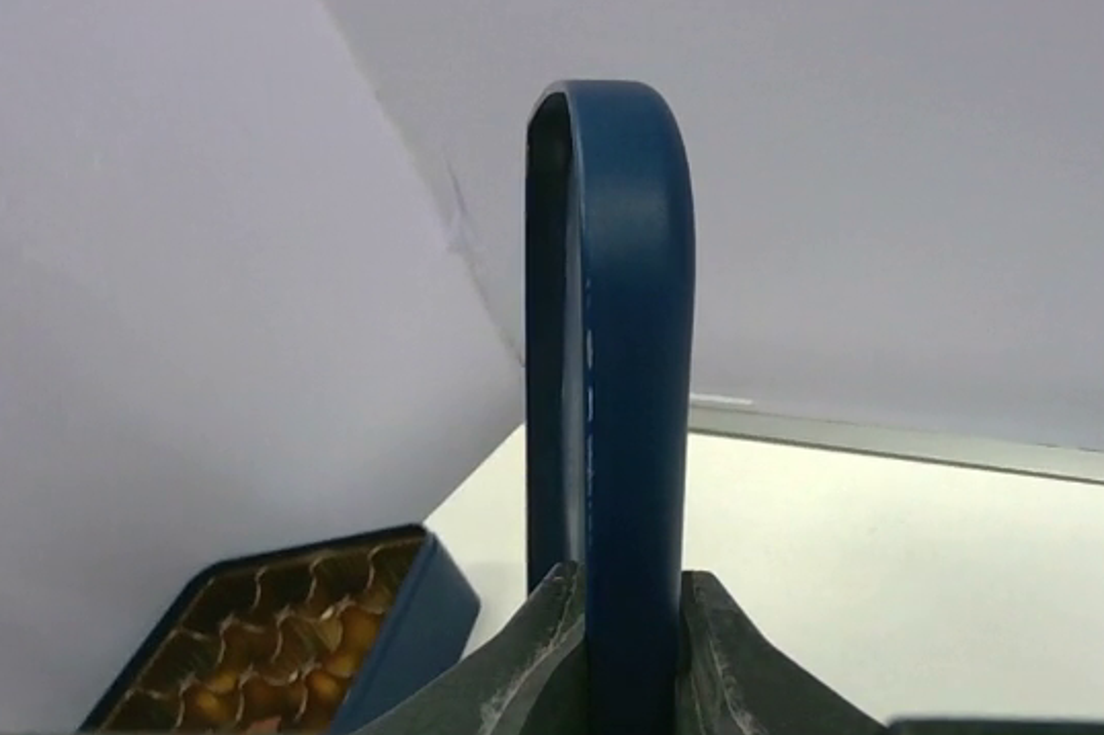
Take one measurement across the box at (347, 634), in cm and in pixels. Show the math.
Physical span ≈ 21.0 cm
Edges: (115, 680), (479, 609)
Apparent span = sqrt((479 - 115)^2 + (680 - 609)^2) = 371 px
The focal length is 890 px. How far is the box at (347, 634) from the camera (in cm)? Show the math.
Depth = focal length * physical span / apparent span = 890 * 21.0 / 371 = 50.4 cm
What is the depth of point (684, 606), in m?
0.119
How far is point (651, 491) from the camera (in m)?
0.102
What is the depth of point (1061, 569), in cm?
39.1
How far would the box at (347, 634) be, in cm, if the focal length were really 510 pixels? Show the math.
Depth = focal length * physical span / apparent span = 510 * 21.0 / 371 = 28.9 cm
